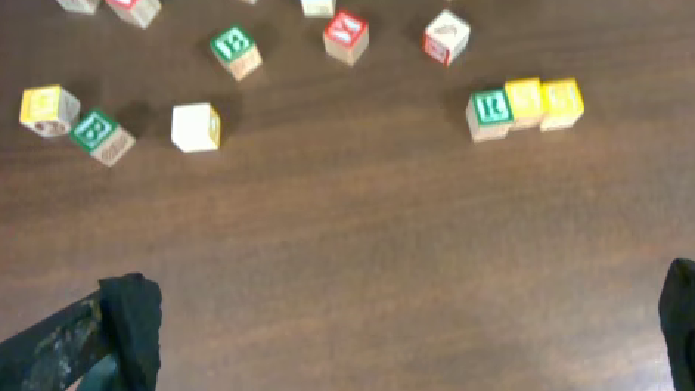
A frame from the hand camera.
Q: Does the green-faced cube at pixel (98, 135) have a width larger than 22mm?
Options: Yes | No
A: Yes
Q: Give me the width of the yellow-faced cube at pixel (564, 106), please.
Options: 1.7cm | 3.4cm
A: 3.4cm
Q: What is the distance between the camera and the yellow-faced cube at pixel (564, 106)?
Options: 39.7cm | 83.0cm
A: 39.7cm
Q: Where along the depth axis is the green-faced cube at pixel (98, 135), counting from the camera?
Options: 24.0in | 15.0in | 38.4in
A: 15.0in
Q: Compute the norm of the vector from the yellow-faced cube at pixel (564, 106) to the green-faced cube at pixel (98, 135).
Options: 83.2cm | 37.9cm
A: 37.9cm
